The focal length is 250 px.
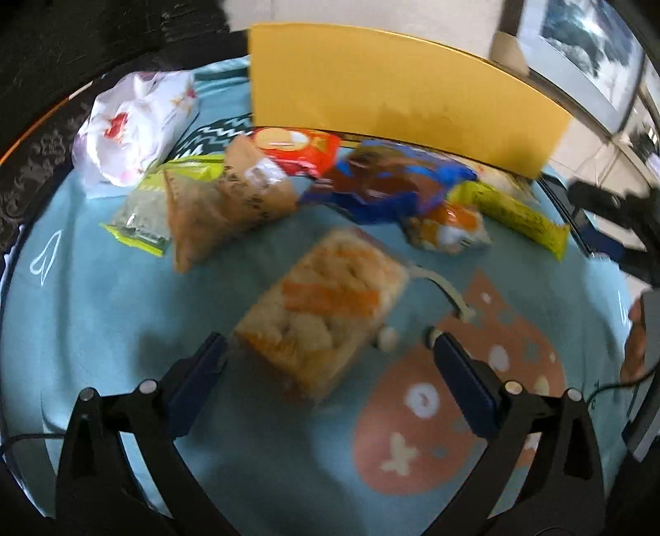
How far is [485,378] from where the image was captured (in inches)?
2.67

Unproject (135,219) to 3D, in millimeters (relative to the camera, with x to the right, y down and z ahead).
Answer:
(-142, -34, 146)

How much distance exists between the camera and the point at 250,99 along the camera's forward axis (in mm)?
296

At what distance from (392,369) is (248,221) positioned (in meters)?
0.113

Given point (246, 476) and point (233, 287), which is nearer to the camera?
point (246, 476)

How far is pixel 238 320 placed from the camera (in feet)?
0.411

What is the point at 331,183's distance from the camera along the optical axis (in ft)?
0.498

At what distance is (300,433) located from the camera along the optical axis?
96 mm

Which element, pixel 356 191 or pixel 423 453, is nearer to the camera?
pixel 423 453

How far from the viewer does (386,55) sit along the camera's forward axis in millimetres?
144

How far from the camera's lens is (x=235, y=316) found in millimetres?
126

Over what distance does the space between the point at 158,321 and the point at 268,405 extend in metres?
0.077

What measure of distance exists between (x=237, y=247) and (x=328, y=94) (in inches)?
5.75

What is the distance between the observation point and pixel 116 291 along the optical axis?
0.123 metres

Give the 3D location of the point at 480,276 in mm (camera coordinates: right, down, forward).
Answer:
(105, 8, 155)

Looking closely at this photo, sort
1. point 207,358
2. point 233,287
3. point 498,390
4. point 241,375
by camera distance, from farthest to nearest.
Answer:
point 233,287 > point 241,375 > point 207,358 > point 498,390

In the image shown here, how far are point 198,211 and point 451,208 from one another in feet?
0.490

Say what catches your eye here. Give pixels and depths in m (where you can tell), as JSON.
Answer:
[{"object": "white bag", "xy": [132, 124], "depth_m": 0.153}, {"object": "clear cracker pack", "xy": [326, 313]}]
